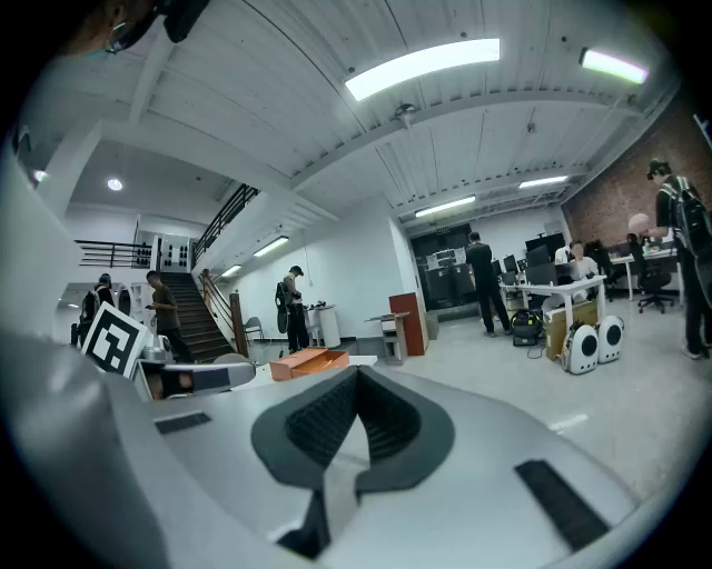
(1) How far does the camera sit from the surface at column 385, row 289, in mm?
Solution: 2885 millimetres.
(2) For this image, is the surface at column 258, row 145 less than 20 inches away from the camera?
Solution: No.
